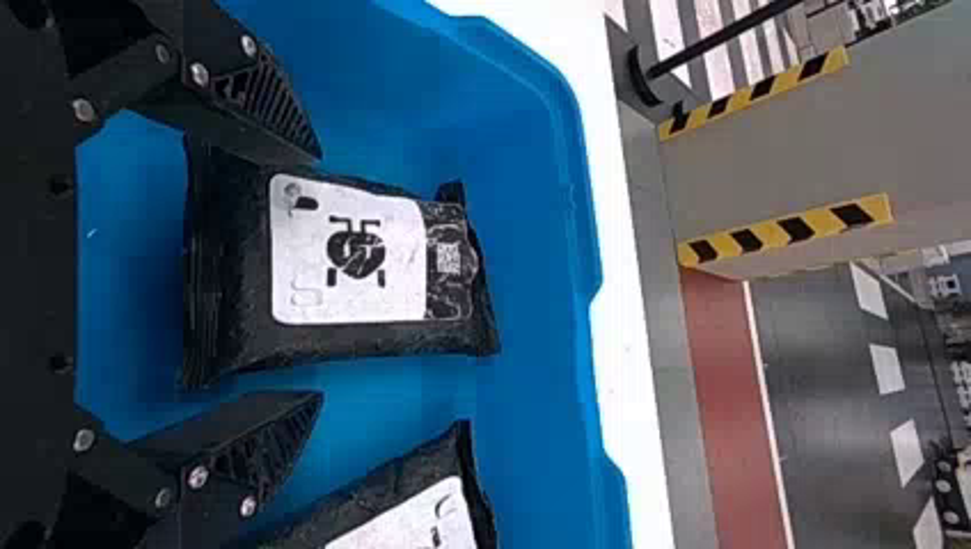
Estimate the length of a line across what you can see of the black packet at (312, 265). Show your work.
True span ~ 12.7 cm
Edges: (186, 263), (481, 268)
Span in pixels = sqrt((481 - 186)**2 + (268 - 263)**2) = 295 px
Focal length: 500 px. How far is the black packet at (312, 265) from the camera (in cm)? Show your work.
Depth = focal length * true span / span in pixels = 500 * 12.7 / 295 = 21.5 cm
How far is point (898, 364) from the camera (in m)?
6.547
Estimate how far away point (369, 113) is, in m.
0.249
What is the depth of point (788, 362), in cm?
333.3
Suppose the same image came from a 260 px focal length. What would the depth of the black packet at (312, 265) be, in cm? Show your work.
Depth = focal length * true span / span in pixels = 260 * 12.7 / 295 = 11.2 cm
